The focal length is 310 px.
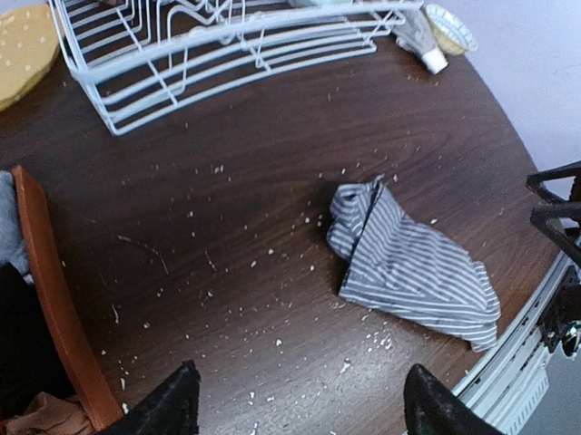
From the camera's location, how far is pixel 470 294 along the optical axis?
26.2 centimetres

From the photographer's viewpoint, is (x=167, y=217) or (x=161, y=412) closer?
(x=161, y=412)

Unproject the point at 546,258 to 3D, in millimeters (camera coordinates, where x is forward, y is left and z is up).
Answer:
(405, -425, -56)

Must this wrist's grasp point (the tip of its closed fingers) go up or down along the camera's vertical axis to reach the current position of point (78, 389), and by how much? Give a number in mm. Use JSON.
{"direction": "down", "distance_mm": 54}

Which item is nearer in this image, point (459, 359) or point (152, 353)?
point (152, 353)

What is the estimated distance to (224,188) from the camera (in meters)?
0.270

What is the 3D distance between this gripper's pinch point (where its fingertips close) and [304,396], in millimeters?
171

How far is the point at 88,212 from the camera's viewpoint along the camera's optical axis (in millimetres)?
223

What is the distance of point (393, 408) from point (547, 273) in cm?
37.3

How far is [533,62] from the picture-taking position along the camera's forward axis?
0.449m

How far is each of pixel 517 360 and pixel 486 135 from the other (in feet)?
1.181

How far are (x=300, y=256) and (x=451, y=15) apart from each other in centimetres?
57.2

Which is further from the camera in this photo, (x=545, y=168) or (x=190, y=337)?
(x=545, y=168)

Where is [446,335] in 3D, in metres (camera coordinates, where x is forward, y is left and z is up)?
(0.297, -0.163, -0.121)

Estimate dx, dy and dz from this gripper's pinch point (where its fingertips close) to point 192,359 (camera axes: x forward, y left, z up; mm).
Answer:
(125, 86, -54)

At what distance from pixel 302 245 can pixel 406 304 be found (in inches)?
4.34

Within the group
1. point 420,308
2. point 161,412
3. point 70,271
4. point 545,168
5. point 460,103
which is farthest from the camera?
point 545,168

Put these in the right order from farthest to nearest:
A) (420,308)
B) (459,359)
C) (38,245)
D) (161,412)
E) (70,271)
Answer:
1. (459,359)
2. (420,308)
3. (70,271)
4. (38,245)
5. (161,412)

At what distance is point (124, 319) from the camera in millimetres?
210

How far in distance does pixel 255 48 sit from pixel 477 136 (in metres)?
0.366

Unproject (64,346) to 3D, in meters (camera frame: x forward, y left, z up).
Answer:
(0.150, 0.155, -0.080)

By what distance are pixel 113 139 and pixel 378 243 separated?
0.890 ft

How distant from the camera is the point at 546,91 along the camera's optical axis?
1.480 feet

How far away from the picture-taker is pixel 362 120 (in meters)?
0.347

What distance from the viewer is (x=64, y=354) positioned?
148mm

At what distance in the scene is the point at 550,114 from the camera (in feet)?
1.530

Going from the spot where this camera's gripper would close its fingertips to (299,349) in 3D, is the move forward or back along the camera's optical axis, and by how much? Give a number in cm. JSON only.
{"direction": "forward", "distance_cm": 15.4}
